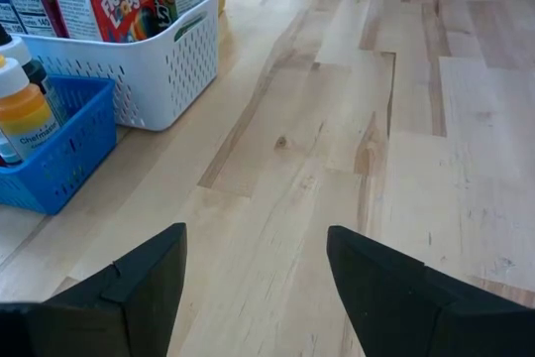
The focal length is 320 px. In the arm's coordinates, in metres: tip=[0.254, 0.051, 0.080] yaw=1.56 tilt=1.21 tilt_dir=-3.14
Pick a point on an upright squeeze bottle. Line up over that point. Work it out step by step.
Upright squeeze bottle: pixel (11, 94)
Spot straight below the gripper: (256, 340)
Error right in the image ≈ -0.145 m
Error up in the image ≈ 0.115 m
Image right, in the arm's axes = (cos(yaw), sin(yaw)) = (cos(1.56), sin(1.56)) = (0.011, 1.000)
Image up, in the arm's axes = (-sin(yaw), cos(yaw)) = (-1.000, 0.011)
Move = error right × image right + error up × image up = -0.145 × (0.011, 1.000) + 0.115 × (-1.000, 0.011) = (-0.117, -0.144) m
Target = tip + move = (0.254, 0.051) + (-0.117, -0.144) = (0.137, -0.093) m
Length of the move = √((-0.117)² + (-0.144)²) = 0.186 m
Lined up before the move (within 0.02 m)? 0.186 ≥ 0.02, so no
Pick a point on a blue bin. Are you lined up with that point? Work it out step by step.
Blue bin: pixel (57, 170)
Spot straight below the gripper: (256, 340)
Error right in the image ≈ -0.129 m
Error up in the image ≈ 0.101 m
Image right, in the arm's axes = (cos(yaw), sin(yaw)) = (cos(1.56), sin(1.56)) = (0.011, 1.000)
Image up, in the arm's axes = (-sin(yaw), cos(yaw)) = (-1.000, 0.011)
Move = error right × image right + error up × image up = -0.129 × (0.011, 1.000) + 0.101 × (-1.000, 0.011) = (-0.102, -0.128) m
Target = tip + move = (0.254, 0.051) + (-0.102, -0.128) = (0.152, -0.077) m
Length of the move = √((-0.102)² + (-0.128)²) = 0.164 m
Lined up (within 0.02 m)? 0.164 ≥ 0.02, so no
